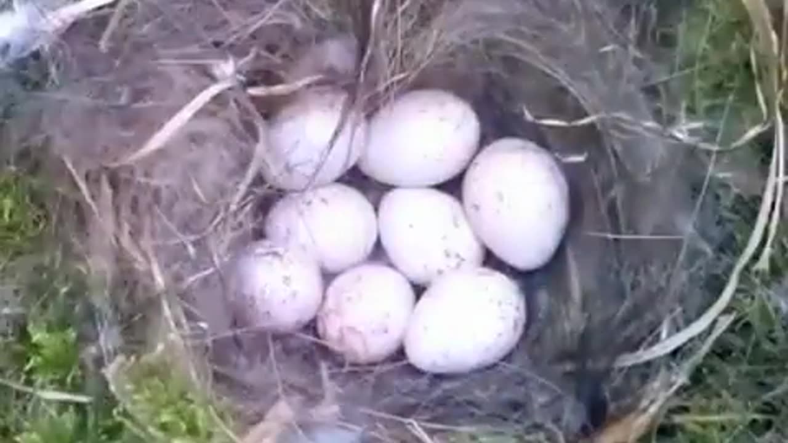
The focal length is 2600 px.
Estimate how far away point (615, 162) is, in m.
0.308
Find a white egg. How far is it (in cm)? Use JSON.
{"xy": [518, 201], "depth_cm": 30.6}
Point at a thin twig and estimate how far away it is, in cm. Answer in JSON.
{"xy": [177, 121], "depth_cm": 30.3}
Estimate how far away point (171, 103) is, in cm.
30.5
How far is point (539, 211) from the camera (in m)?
0.307
